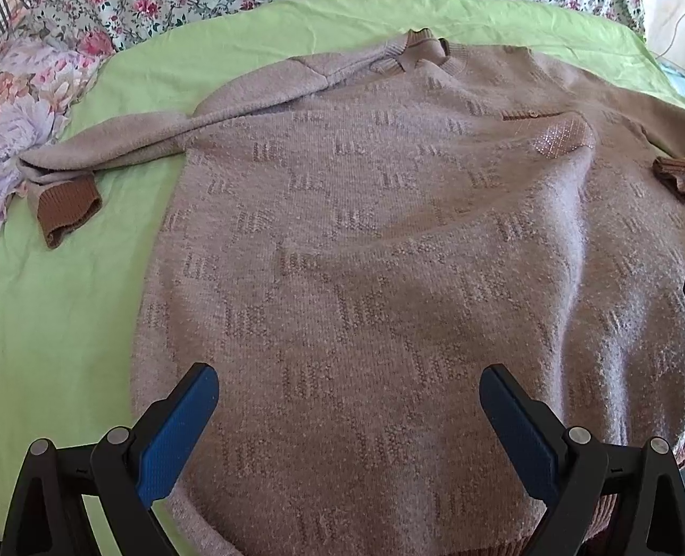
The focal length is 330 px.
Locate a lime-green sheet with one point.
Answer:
[36, 319]

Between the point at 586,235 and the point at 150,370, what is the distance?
29.0cm

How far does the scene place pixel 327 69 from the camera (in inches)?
11.43

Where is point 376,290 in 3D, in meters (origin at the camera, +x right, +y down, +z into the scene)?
(0.018, 0.007, 0.172)

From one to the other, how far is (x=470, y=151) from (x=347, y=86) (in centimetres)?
14.8

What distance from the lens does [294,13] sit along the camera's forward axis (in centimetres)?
38.7

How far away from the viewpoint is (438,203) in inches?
8.38

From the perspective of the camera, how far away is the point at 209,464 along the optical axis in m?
0.132

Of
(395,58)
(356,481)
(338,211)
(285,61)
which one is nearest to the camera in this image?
(356,481)

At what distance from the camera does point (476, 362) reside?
14.4cm

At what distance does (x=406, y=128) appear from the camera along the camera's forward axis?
0.833 ft

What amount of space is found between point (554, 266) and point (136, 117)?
387 mm

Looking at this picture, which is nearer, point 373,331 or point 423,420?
point 423,420

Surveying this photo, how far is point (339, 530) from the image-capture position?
115 mm

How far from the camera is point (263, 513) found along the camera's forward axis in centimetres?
12.0

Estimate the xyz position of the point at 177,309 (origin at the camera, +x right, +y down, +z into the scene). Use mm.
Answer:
(-95, 18, 172)

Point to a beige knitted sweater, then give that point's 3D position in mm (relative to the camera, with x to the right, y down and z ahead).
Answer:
[408, 287], at (34, 5, 169)

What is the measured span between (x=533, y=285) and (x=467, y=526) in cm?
12.6

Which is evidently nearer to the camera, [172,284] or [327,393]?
[327,393]

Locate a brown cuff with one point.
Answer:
(68, 205)
